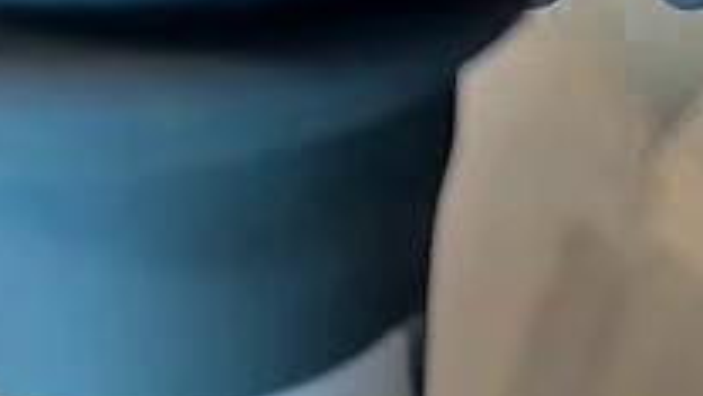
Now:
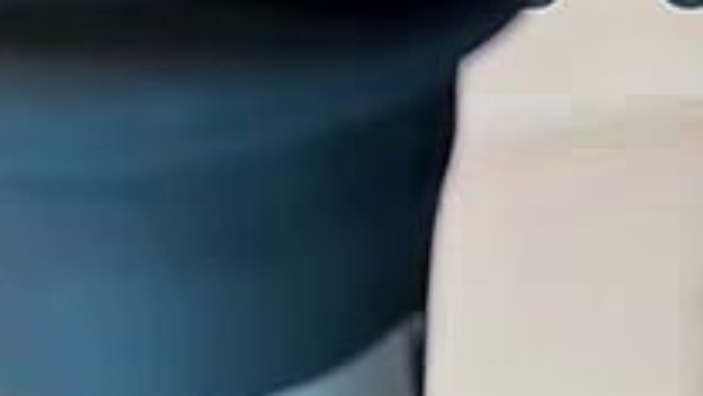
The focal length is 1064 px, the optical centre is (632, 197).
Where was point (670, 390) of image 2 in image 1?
out of view
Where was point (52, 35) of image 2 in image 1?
on the gripper
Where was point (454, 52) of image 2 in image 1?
on the gripper
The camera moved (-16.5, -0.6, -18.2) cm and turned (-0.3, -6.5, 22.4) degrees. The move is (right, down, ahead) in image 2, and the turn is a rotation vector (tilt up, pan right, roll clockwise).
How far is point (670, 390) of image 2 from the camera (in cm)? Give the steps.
In image 1: out of view, so can't triangulate
Depth by eye ≈ 36.2 cm
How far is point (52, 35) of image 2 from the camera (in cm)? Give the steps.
In image 1: it moves with the camera, so can't triangulate
Depth by eye ≈ 4.6 cm
